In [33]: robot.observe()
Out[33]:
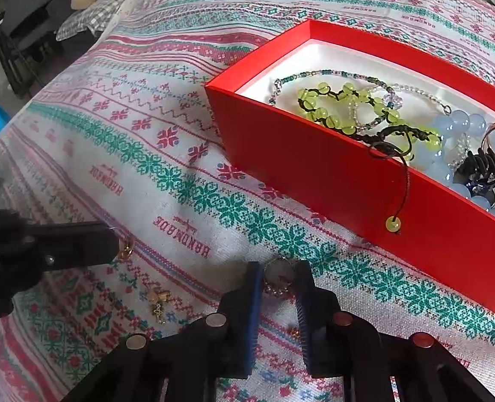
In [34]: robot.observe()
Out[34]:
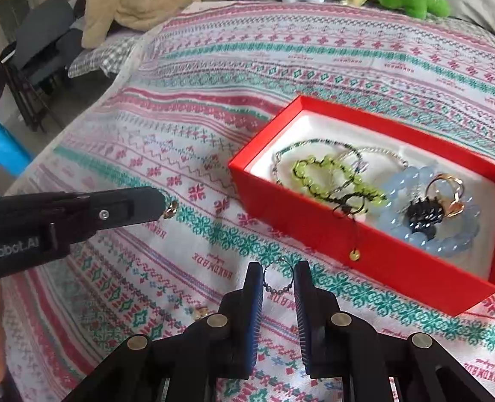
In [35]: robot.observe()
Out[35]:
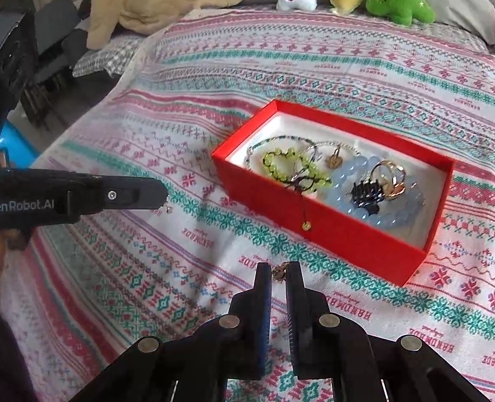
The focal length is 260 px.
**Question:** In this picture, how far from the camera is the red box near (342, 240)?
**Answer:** About 17.2 centimetres from the camera.

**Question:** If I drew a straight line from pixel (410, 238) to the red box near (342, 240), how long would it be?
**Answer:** Best guess: 4.8 centimetres.

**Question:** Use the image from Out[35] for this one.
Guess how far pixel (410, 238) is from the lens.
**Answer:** It's roughly 14.7 centimetres from the lens.

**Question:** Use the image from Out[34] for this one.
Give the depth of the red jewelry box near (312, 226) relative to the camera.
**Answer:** About 15.5 centimetres.

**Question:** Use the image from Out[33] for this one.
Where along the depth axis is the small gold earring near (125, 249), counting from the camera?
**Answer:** 13.7 centimetres or so.

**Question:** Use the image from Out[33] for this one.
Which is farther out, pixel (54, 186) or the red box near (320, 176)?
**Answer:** Pixel (54, 186) is the farther one.

